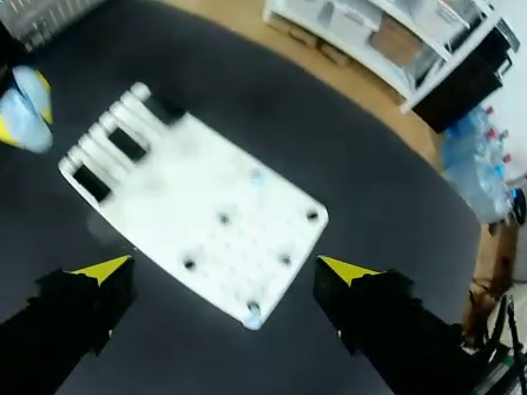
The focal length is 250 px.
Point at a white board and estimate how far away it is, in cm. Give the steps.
Position in the image: (201, 208)
Edge pixels: (151, 259), (231, 142)
Size in the image = √((231 - 151)² + (259 - 142)²) = 142 px
Real size ≈ 15.9 cm
Depth = focal length · real size / size in the image = 250 · 15.9 / 142 = 28.0 cm
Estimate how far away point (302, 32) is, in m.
1.435
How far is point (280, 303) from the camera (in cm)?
24.4
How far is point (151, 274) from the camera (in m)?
0.239
